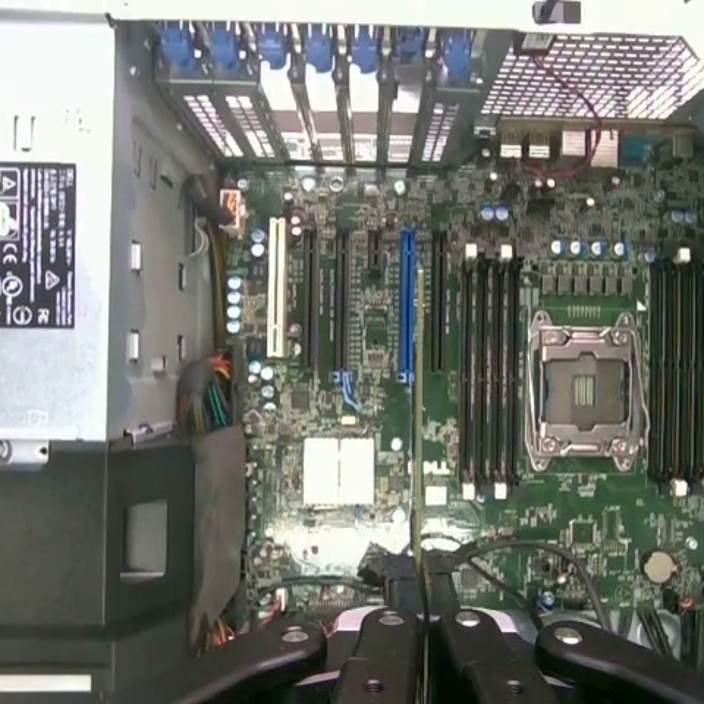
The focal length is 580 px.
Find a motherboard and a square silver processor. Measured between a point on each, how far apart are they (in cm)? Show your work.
Motherboard: at (568, 433), depth ~ 37.1 cm
Square silver processor: at (587, 411), depth ~ 37.3 cm
Difference across the image ~ 1.9 cm
Depth difference = 37.3 - 37.1 = 0.2 cm
Total distance = sqrt(difference across the image**2 + depth difference**2) = sqrt(1.9**2 + 0.2**2) = 1.9 cm
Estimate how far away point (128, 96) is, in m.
0.238
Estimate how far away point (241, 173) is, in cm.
37.0
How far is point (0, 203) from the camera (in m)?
0.222
